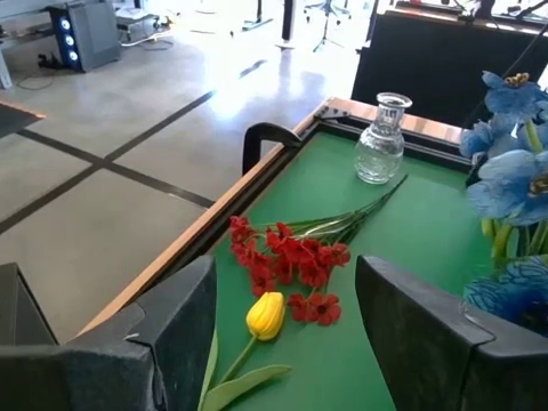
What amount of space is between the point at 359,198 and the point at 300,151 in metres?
0.156

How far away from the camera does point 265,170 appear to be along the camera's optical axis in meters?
0.604

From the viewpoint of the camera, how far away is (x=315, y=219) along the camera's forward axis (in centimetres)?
49.0

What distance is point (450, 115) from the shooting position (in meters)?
1.769

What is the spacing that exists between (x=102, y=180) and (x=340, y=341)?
1.892m

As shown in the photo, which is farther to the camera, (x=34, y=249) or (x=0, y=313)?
(x=34, y=249)

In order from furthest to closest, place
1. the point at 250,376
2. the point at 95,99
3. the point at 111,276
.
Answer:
the point at 95,99 → the point at 111,276 → the point at 250,376

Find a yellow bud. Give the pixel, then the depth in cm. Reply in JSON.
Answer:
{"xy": [266, 314], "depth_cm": 37.1}

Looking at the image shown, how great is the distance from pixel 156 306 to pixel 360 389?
332 millimetres

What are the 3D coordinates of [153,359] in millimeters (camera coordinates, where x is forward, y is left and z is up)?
(57, 19, -24)

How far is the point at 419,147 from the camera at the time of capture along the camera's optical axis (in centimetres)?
70.2

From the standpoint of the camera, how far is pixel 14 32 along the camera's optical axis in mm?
3055

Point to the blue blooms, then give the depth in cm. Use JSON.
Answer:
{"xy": [540, 187], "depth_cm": 12.1}

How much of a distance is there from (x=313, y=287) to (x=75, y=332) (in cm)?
117.0

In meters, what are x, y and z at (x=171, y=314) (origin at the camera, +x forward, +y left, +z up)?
(0.068, 0.019, -0.020)

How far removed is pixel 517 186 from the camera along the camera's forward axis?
124mm

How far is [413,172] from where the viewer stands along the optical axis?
657 millimetres

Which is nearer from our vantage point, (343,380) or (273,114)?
(343,380)

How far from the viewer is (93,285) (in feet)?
4.635
